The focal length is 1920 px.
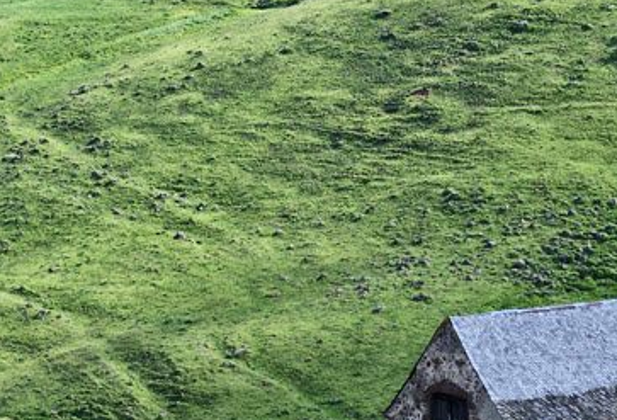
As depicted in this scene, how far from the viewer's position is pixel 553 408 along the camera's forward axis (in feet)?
228

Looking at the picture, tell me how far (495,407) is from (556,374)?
348cm

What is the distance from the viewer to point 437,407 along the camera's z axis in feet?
235

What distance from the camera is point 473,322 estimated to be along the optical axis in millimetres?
71991

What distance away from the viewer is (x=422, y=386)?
7196 cm

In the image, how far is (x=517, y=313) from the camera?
241ft

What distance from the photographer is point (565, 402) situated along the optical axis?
229 feet

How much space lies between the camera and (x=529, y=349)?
71.6 metres

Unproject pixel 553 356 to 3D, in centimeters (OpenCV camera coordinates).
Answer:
(920, 550, 7167)

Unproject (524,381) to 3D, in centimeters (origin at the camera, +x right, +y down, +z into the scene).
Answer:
(793, 631, 7008)

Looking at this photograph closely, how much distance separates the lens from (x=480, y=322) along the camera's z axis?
72.2 m

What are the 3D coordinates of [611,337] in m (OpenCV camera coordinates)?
(11.71, 4.93, 73.68)

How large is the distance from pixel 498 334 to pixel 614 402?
5.04m

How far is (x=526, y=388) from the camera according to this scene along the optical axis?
2747 inches
